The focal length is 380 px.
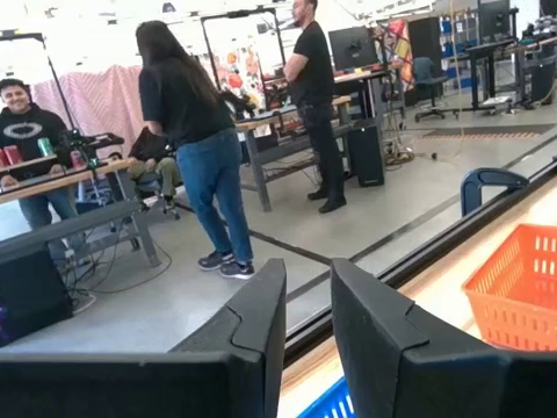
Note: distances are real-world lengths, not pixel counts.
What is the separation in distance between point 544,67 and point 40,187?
5.563m

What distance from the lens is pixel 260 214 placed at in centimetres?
343.4

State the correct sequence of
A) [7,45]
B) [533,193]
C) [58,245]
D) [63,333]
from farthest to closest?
[7,45] → [58,245] → [63,333] → [533,193]

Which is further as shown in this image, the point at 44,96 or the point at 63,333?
the point at 44,96

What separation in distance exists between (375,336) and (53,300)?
274.4 centimetres

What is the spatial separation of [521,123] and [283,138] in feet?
9.119

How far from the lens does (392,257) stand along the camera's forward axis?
86.10 inches

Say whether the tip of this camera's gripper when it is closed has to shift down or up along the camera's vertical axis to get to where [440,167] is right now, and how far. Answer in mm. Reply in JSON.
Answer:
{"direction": "up", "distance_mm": 404}

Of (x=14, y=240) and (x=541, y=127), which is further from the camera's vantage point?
(x=541, y=127)

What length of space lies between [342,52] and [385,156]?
113.7 centimetres

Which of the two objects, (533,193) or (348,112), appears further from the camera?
(348,112)

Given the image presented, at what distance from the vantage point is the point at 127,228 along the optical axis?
304.1cm

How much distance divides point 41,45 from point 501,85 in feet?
17.699

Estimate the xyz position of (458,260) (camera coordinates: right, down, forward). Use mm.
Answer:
(228, 65, 474)

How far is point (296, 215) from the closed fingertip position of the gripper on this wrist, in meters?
3.097

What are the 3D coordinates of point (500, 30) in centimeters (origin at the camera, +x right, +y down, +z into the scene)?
(249.4, -200.1, 420.4)

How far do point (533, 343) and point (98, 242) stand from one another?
3068 mm

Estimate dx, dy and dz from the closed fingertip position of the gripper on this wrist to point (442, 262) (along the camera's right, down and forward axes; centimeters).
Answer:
(20.0, 4.9, 37.0)

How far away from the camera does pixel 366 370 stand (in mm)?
75

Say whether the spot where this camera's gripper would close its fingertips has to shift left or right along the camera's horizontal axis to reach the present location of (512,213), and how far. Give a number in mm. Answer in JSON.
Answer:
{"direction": "right", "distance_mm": 345}

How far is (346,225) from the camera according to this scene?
2762 millimetres

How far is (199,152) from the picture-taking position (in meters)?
1.820

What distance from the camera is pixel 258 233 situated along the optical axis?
2.991 metres

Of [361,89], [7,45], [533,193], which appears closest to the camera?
[533,193]

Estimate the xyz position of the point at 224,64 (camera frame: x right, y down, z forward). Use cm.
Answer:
(-57.7, -154.3, 401.3)

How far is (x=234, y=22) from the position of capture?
3.994 meters

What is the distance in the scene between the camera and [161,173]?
329.6cm
